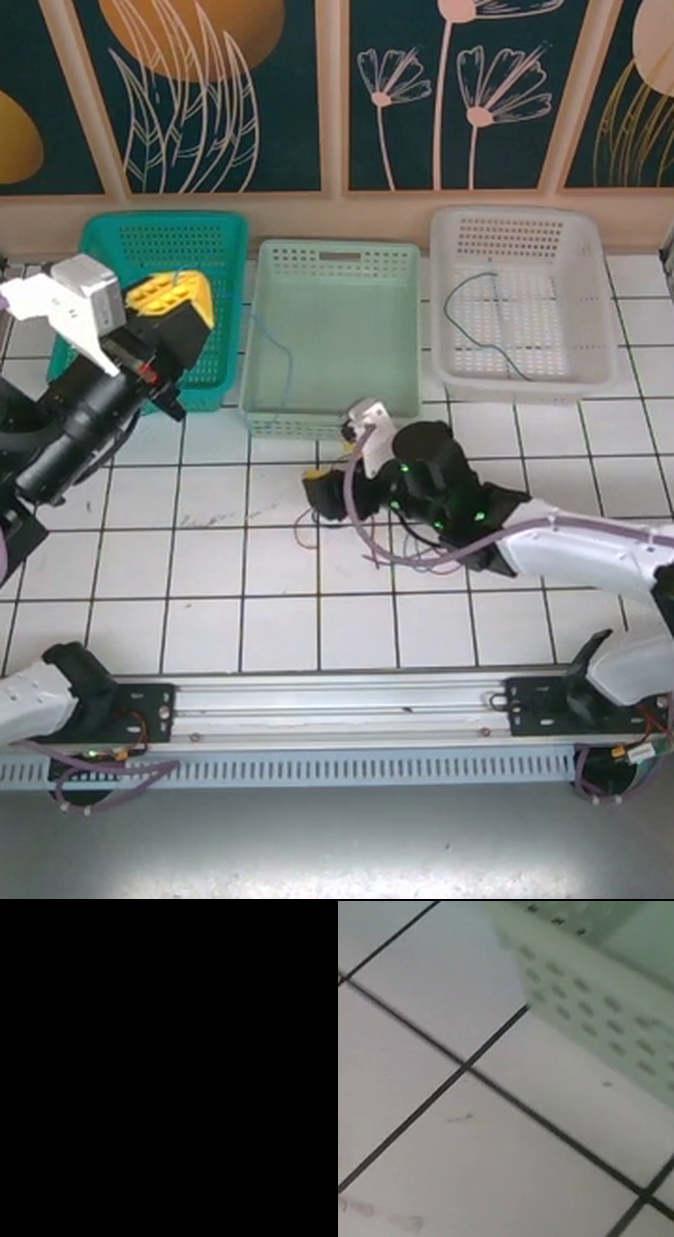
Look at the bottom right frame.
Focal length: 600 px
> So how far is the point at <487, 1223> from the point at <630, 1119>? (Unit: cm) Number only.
7.4
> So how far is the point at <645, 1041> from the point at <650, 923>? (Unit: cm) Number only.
11.3
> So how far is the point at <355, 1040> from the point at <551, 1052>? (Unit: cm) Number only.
10.2
